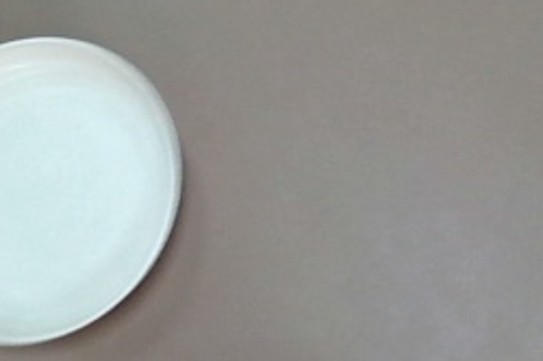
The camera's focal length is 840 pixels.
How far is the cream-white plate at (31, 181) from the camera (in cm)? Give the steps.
Real size ≈ 19.8 cm
Opposite edges: (29, 40), (29, 342)
Apparent size = 342 - 40 = 302 px
Depth = focal length × real size / apparent size = 840 × 19.8 / 302 = 55.1 cm
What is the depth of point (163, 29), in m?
0.559
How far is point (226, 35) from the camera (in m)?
0.551
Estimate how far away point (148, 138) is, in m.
0.534
